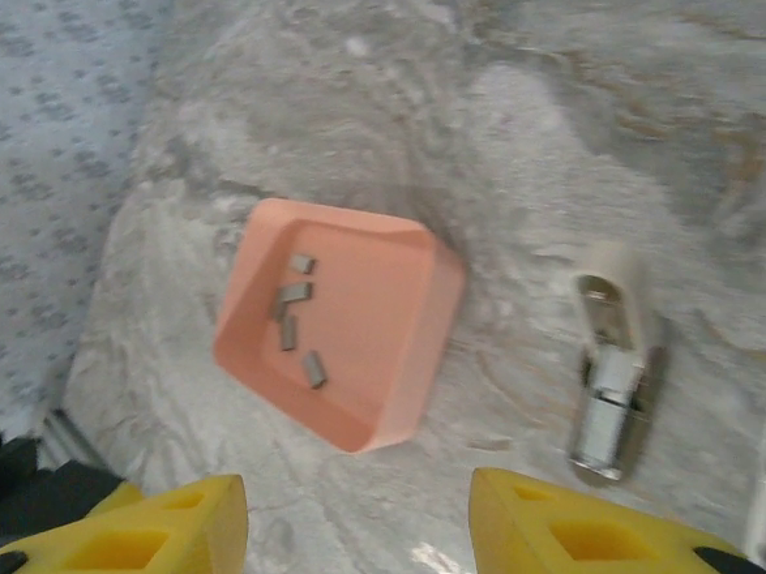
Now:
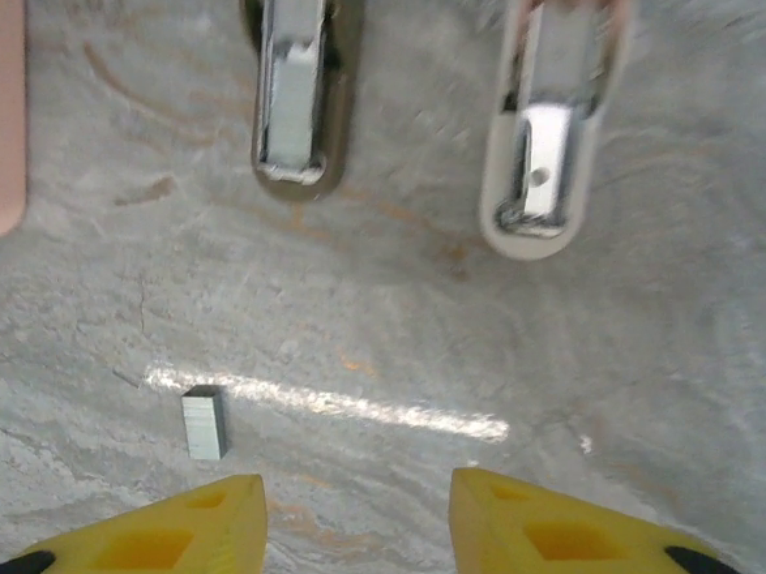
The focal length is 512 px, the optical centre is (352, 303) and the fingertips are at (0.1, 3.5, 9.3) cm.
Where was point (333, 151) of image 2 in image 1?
[626, 459]
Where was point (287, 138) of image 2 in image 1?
[595, 445]
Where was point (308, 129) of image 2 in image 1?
[609, 443]
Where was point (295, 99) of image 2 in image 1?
[604, 423]
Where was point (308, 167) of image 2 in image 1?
[608, 467]
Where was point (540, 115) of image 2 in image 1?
out of view
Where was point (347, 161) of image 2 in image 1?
[636, 467]
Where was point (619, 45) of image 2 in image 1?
out of view
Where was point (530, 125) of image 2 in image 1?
out of view
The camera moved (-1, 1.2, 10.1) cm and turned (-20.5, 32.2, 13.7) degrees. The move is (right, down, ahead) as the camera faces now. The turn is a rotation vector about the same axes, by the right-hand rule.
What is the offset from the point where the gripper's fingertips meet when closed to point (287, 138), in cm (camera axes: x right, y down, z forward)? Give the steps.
In image 1: (595, 445)
Lens distortion: small
Without the rotation = (595, 445) rotated by (20.5, -32.2, -13.7) degrees = (291, 229)
Shift in y = 229 - 138 = 91 px
Pixels from centre = 229 - 303 = -74 px
Depth = (focal length * move down - pixels from centre * move ahead) / shift = (512 * 1.2 - (-74) * 10.1) / 91 = (614.4 - (-747.4)) / 91 = 1361.8 / 91 = 15.0 cm
Right of the camera = (x - centre x) * depth / focal length = (287 - 352) * 15.0 / 512 = -1.9 cm
Down from the camera = (y - centre y) * depth / focal length = (138 - 303) * 15.0 / 512 = -4.8 cm
Offset = (right, down, depth) - fingertips = (-1.9, -4.8, 15.0) - (0.1, 3.5, 9.3) = (-2.0, -8.3, 5.7) cm
Is that point where the fingertips would close? no
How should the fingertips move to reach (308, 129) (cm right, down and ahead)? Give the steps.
In image 1: (609, 443)
Lens distortion: small
Without the rotation = (609, 443) rotated by (20.5, -32.2, -13.7) degrees = (302, 225)
Shift in y = 225 - 129 = 96 px
Pixels from centre = 225 - 303 = -78 px
Depth = (focal length * move down - pixels from centre * move ahead) / shift = (512 * 1.2 - (-78) * 10.1) / 96 = (614.4 - (-787.8)) / 96 = 1402.2 / 96 = 14.6 cm
Right of the camera = (x - centre x) * depth / focal length = (308 - 352) * 14.6 / 512 = -1.3 cm
Down from the camera = (y - centre y) * depth / focal length = (129 - 303) * 14.6 / 512 = -5.0 cm
Offset = (right, down, depth) - fingertips = (-1.3, -5.0, 14.6) - (0.1, 3.5, 9.3) = (-1.4, -8.5, 5.3) cm
Is that point where the fingertips would close? no
